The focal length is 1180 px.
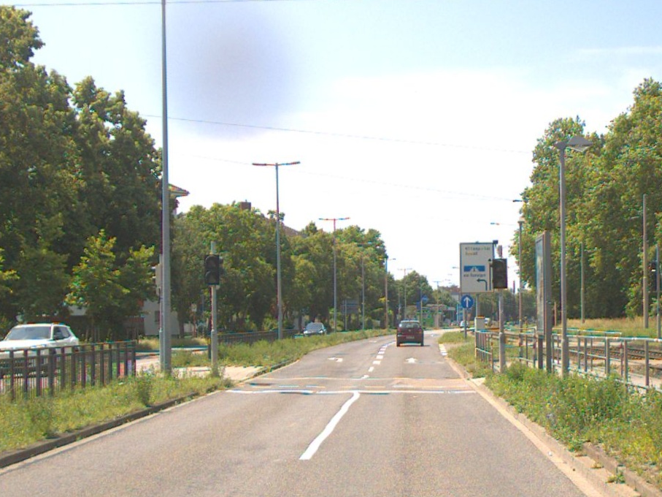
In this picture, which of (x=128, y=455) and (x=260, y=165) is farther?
(x=260, y=165)

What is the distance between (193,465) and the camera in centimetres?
1248

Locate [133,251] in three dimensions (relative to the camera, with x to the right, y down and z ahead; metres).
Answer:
(-11.87, 0.17, 73.02)

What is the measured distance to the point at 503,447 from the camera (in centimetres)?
1379

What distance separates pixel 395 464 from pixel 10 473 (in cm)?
382

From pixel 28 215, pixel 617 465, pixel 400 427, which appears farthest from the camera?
pixel 28 215

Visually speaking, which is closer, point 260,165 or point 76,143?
point 260,165

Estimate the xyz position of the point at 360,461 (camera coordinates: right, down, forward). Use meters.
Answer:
(0.32, 2.18, 12.63)

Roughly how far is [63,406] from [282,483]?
8.23m

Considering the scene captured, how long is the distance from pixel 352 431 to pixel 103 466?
4.27 meters

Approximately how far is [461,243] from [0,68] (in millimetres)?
27937

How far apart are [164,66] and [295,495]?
19.0m

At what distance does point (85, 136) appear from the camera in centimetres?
7317

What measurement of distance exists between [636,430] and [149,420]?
8.72 m

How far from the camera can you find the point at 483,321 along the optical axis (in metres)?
40.0

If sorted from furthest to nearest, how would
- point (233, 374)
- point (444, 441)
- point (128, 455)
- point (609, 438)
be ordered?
point (233, 374) → point (444, 441) → point (128, 455) → point (609, 438)

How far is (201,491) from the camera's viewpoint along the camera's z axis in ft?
34.8

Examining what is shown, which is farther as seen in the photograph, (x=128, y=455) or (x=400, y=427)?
(x=400, y=427)

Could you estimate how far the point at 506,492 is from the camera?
33.7 feet

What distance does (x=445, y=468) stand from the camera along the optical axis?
11976 millimetres

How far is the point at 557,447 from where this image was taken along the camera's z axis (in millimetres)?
13587

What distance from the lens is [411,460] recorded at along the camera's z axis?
1257cm

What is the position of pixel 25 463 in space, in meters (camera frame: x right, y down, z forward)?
(-3.21, 2.17, 12.73)
